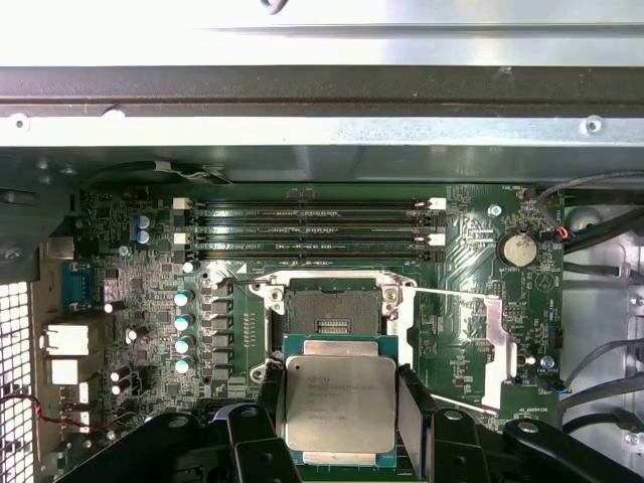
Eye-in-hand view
From the lens, the cpu at (339, 403) is about 0.152 m away.
From the lens, the open socket at (331, 319) is about 0.246 m away.
From the lens, point (351, 239) is about 0.245 m away.
From the lens, point (503, 54) is about 0.261 m away.
